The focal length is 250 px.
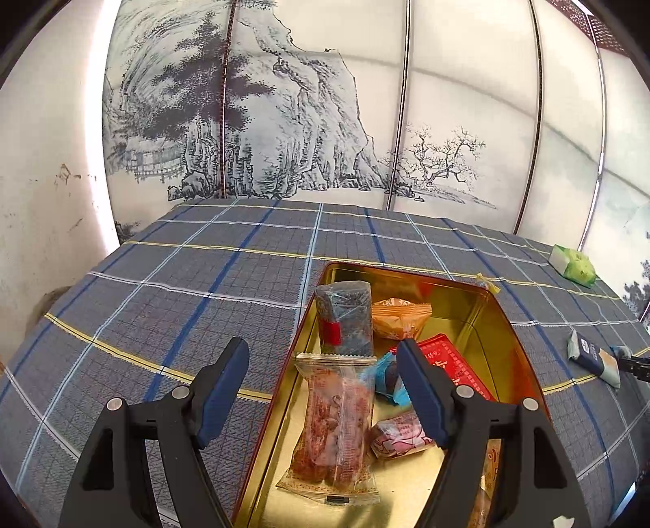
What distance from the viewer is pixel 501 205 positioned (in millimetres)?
662

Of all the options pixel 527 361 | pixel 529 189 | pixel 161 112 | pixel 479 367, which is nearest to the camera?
pixel 527 361

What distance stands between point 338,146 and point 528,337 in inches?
24.64

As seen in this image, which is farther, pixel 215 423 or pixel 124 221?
pixel 124 221

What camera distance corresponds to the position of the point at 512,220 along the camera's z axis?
2.229ft

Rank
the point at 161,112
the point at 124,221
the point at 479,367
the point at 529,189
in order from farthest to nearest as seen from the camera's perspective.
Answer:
the point at 124,221 > the point at 529,189 > the point at 161,112 > the point at 479,367

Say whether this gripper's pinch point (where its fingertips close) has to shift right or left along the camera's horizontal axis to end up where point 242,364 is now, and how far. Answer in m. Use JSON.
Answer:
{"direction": "left", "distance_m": 0.033}

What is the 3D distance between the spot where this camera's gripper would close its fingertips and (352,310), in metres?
0.053

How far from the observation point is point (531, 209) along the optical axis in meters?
0.643

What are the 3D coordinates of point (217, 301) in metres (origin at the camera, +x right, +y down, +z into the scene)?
(-0.114, 0.027, 0.250)

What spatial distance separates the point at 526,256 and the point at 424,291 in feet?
1.514

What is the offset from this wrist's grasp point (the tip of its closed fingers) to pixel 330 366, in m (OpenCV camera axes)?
(0.005, 0.027, 0.033)

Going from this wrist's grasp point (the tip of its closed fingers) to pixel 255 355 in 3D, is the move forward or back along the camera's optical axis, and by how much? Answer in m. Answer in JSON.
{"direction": "forward", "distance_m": 0.066}

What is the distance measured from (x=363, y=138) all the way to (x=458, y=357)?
620 mm

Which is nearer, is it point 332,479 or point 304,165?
point 332,479

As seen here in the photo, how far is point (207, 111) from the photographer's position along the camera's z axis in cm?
53.4

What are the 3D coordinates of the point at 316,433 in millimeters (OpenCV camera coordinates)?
(-4, 88, 121)

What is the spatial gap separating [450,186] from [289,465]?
784 mm

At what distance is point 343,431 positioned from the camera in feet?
0.410

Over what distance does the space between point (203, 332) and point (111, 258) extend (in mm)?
270

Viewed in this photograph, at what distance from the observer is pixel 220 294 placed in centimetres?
26.0

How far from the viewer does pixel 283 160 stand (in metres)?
0.638

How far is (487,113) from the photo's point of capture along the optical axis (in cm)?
51.7

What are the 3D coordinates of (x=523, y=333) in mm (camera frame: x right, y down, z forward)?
(251, 71, 234)

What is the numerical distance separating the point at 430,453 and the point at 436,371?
0.342 feet

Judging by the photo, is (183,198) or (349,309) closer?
(349,309)

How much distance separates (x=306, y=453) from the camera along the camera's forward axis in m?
0.112
